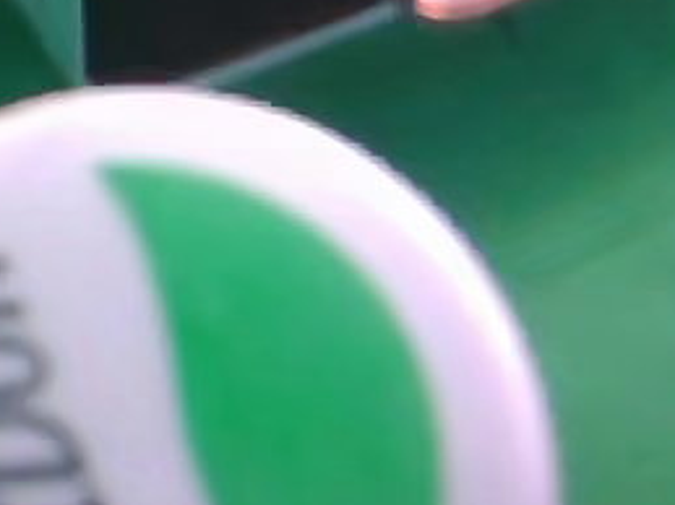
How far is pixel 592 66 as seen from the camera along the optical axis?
588mm

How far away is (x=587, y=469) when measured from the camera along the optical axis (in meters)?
0.470

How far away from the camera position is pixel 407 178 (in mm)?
535

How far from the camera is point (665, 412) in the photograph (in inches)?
19.25

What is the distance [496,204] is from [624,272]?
5.5cm

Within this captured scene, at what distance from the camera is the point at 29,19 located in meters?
0.524

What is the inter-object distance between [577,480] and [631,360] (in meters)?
0.058

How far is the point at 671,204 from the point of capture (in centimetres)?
54.7

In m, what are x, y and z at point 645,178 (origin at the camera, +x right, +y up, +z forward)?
(0.126, 0.031, 0.554)

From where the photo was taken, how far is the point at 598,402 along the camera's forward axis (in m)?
0.487

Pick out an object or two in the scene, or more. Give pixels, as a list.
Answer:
- water bottle [129,480]

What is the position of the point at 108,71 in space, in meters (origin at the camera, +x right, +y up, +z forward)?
(-0.092, 0.073, 0.503)

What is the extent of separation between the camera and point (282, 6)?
1.752 feet
